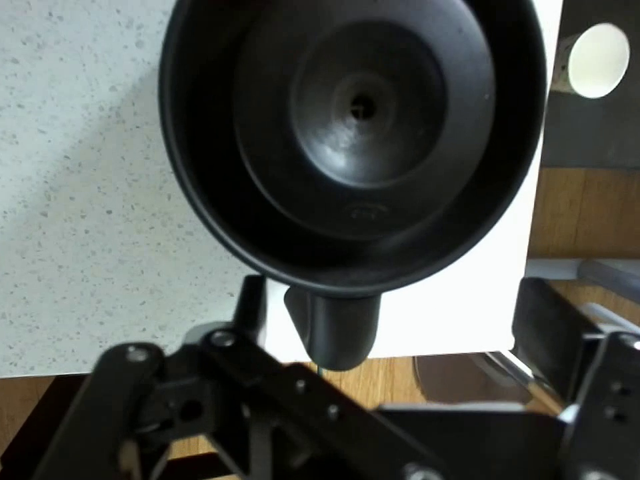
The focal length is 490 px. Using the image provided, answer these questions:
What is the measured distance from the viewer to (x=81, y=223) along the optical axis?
1.045 feet

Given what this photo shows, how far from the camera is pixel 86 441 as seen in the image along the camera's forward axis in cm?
8.2

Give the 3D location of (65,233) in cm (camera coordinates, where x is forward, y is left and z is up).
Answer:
(31.8, 16.9, 0.5)

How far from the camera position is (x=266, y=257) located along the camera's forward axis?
171 mm

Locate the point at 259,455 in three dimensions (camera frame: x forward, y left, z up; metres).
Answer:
(0.099, 0.012, -0.044)

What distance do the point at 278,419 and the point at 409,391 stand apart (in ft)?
4.96

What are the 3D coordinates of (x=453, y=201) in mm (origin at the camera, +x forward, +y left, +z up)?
(187, -50, 15)

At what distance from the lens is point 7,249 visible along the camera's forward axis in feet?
1.03

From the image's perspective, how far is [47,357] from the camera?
1.097ft

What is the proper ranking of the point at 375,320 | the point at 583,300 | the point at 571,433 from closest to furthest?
the point at 571,433 → the point at 375,320 → the point at 583,300

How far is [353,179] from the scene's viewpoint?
0.531ft

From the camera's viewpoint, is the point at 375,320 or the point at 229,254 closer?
the point at 375,320

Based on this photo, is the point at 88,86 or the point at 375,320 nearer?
the point at 375,320

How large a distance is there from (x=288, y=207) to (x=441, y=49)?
6.9 cm

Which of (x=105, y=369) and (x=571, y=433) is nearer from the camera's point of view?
(x=571, y=433)

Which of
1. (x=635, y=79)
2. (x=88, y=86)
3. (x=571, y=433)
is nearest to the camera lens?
(x=571, y=433)

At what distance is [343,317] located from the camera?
18.9 cm

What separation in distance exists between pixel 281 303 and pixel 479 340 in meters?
0.17

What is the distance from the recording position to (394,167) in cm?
16.4

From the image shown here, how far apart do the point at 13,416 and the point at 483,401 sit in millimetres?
1373

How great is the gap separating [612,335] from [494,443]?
0.187ft

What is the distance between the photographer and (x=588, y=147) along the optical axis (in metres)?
0.82

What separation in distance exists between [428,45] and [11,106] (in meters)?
0.27
